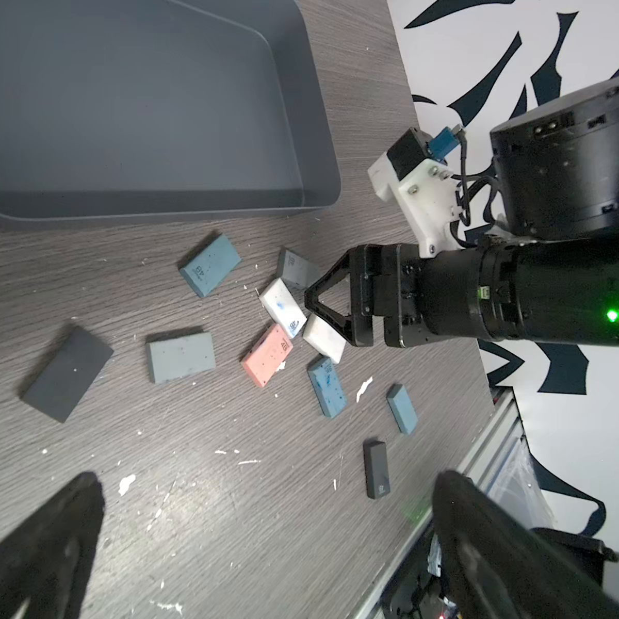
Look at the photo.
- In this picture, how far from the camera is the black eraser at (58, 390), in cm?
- 18.6 cm
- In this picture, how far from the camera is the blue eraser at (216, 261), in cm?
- 26.1 cm
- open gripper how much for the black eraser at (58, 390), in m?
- 0.025 m
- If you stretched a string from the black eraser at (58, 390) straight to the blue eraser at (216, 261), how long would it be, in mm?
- 129 mm
